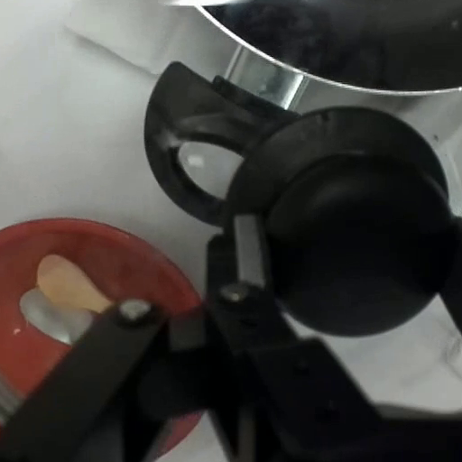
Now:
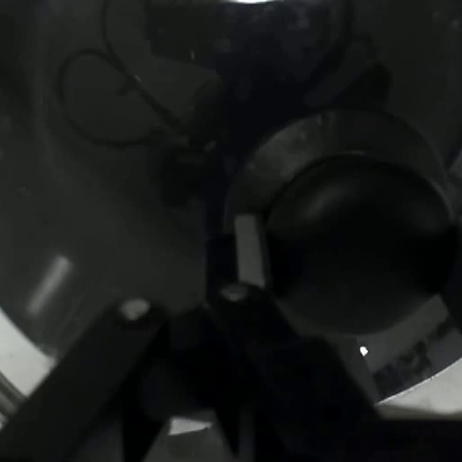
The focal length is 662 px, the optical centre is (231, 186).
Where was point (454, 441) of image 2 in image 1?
on the gripper
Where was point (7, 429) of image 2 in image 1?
on the gripper
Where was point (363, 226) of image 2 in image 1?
moved
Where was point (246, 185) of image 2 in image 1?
moved
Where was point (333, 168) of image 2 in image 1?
moved
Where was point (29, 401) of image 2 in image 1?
on the gripper
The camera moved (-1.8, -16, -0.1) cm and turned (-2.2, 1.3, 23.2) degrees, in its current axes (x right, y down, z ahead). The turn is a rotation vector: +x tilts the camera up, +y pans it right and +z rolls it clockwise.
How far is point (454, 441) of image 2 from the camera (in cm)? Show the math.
Same point in image 1: it moves with the camera, so can't triangulate
Depth ≈ 9.3 cm
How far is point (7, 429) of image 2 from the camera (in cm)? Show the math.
Same point in image 1: it moves with the camera, so can't triangulate
Depth ≈ 9.1 cm
